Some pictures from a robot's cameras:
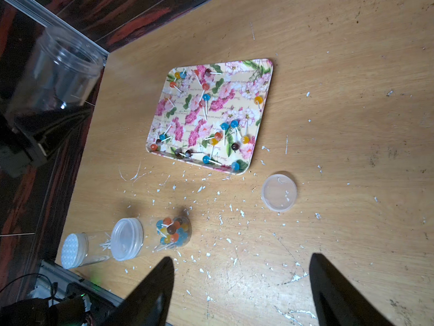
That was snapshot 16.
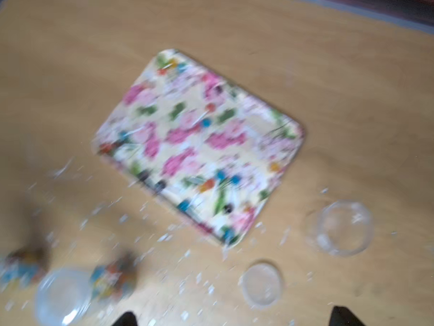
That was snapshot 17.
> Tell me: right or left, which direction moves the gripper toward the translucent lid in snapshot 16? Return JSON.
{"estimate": "left"}
